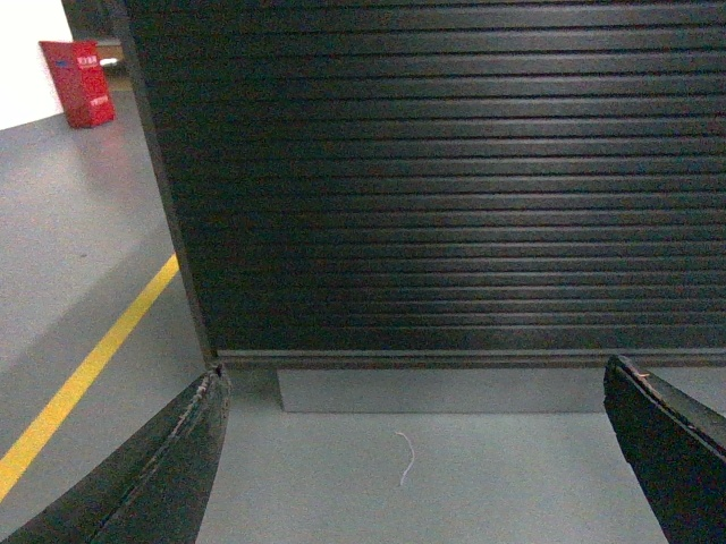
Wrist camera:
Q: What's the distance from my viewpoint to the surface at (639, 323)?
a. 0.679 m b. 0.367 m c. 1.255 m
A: a.
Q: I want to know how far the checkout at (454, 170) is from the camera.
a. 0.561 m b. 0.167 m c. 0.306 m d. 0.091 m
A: a.
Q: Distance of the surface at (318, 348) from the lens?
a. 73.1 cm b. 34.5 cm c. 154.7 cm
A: a.
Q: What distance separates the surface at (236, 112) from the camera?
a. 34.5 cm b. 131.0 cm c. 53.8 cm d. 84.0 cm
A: c.
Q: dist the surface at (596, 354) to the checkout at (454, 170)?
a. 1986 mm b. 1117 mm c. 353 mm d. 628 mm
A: c.
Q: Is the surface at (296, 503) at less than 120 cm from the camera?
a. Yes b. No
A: a.
